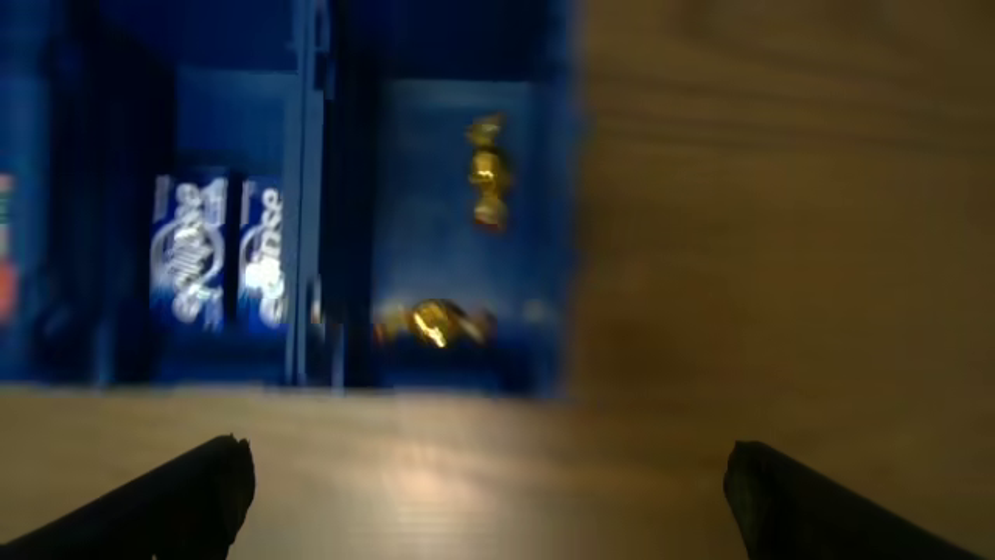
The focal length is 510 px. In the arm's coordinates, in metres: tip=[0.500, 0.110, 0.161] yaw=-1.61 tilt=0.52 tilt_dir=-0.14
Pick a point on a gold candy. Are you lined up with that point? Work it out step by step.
Gold candy: at (488, 164)
Where the gripper would land: (481, 349)
Gap right in the picture ≈ 0.001 m
Gap up in the picture ≈ 0.094 m
Picture right, in the arm's axes = (cos(yaw), sin(yaw)) = (cos(-1.61), sin(-1.61)) = (-0.039, -0.999)
Picture up, in the arm's axes = (-sin(yaw), cos(yaw)) = (0.999, -0.039)
Move = gap right * picture right + gap up * picture up = 0.001 * (-0.039, -0.999) + 0.094 * (0.999, -0.039) = (0.094, -0.005) m
Target = tip + move = (0.500, 0.110) + (0.094, -0.005) = (0.594, 0.105) m
Distance to move = sqrt(0.094^2 + (-0.005)^2) = 0.094 m
Lined up (within 0.02 m)? 0.094 >= 0.02, so no
